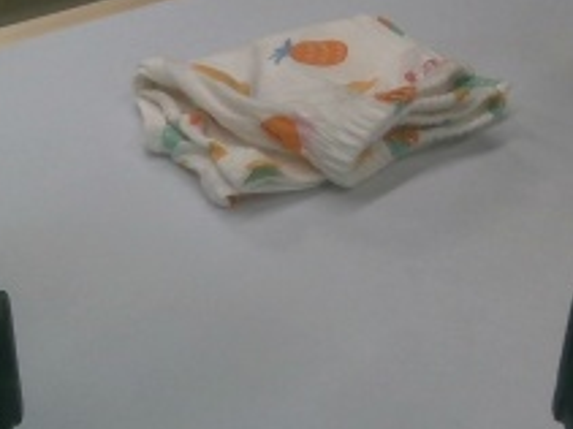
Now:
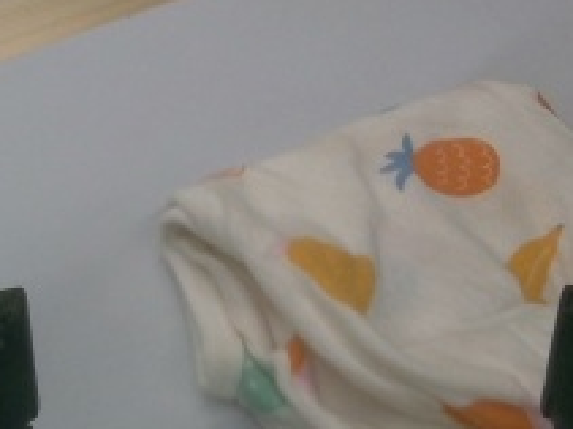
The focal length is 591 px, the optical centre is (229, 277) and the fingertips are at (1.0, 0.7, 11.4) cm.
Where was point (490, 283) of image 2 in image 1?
[322, 94]
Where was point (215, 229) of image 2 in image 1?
[161, 73]
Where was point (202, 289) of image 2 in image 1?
[151, 105]
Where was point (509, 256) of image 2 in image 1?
[343, 84]
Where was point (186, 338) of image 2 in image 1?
[141, 137]
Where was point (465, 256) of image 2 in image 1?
[312, 86]
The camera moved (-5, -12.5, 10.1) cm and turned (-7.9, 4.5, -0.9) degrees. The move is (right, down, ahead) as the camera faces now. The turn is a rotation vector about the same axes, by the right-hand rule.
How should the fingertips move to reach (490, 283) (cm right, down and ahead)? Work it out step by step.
Same point in image 1: (322, 94)
Lens distortion: small
Corrected for the turn = (322, 94) rotated by (7.9, -4.5, 0.9) degrees = (282, 4)
Parallax in y = 4 - 283 = -279 px
Pixels from centre = 4 - 277 = -273 px
Depth = (focal length · move down - pixels from centre · move ahead) / parallax = (591 · (-12.5) - (-273) · 10.1) / (-279) = (-7387.5 - (-2757.3)) / (-279) = -4630.2 / (-279) = 16.6 cm
Right of the camera = (x - centre x) · depth / focal length = (490 - 229) · 16.6 / 591 = 7.3 cm
Down from the camera = (y - centre y) · depth / focal length = (283 - 277) · 16.6 / 591 = 0.2 cm
From the fingertips = (right, down, depth) - fingertips = (7.3, 0.2, 16.6) - (1.0, 0.7, 11.4) = (6.3, -0.5, 5.2) cm
Would closing now pinch that exact spot? no
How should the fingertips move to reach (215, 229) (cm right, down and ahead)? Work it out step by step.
Same point in image 1: (161, 73)
Lens distortion: small
Corrected for the turn = (161, 73) rotated by (7.9, -4.5, 0.9) degrees = (112, -28)
Parallax in y = -28 - 229 = -257 px
Pixels from centre = -28 - 277 = -305 px
Depth = (focal length · move down - pixels from centre · move ahead) / parallax = (591 · (-12.5) - (-305) · 10.1) / (-257) = (-7387.5 - (-3080.5)) / (-257) = -4307 / (-257) = 16.8 cm
Right of the camera = (x - centre x) · depth / focal length = (215 - 229) · 16.8 / 591 = -0.4 cm
Down from the camera = (y - centre y) · depth / focal length = (229 - 277) · 16.8 / 591 = -1.4 cm
From the fingertips = (right, down, depth) - fingertips = (-0.4, -1.4, 16.8) - (1.0, 0.7, 11.4) = (-1.4, -2.1, 5.4) cm
Would closing now pinch that exact spot? no
